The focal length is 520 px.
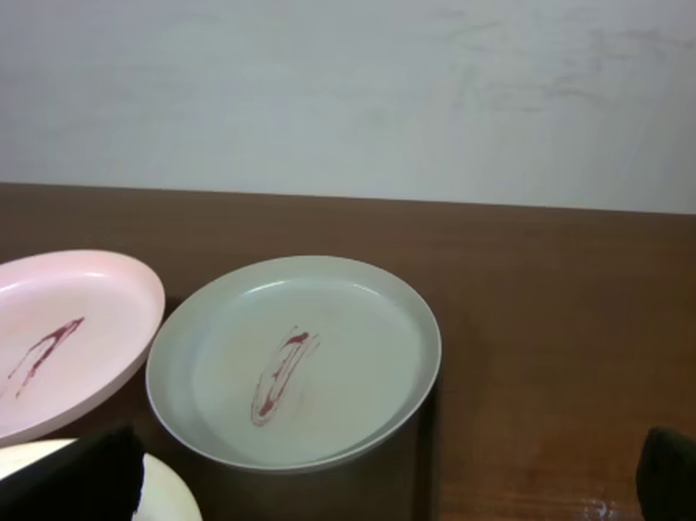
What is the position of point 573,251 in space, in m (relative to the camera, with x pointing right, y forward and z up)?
(0.227, 0.506, 0.009)

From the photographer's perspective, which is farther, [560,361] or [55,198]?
[55,198]

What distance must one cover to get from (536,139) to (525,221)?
0.304 ft

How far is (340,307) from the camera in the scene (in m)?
0.412

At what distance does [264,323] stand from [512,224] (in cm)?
30.8

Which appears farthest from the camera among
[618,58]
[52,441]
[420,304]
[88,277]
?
[618,58]

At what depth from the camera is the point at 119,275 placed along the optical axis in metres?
0.437

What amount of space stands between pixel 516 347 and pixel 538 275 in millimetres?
113

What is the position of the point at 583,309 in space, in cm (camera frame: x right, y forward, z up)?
(19.7, 42.0, -4.1)

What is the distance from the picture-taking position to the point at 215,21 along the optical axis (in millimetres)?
563

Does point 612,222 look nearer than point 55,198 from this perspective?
Yes

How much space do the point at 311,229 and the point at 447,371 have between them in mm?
259

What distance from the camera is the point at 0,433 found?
1.074 feet

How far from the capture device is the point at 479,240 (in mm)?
533

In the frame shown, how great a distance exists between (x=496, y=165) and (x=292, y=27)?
270 mm

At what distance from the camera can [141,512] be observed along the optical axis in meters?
0.265

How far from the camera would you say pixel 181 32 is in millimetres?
575

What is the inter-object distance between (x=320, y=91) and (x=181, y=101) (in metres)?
0.165

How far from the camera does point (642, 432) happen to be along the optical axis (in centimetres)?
30.5

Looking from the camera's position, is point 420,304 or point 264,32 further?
point 264,32

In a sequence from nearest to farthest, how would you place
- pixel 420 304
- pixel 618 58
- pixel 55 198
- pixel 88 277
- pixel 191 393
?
pixel 191 393 < pixel 420 304 < pixel 88 277 < pixel 618 58 < pixel 55 198

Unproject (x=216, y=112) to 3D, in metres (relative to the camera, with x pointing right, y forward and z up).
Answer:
(-0.150, 0.613, 0.171)

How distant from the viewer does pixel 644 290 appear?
44.1 centimetres
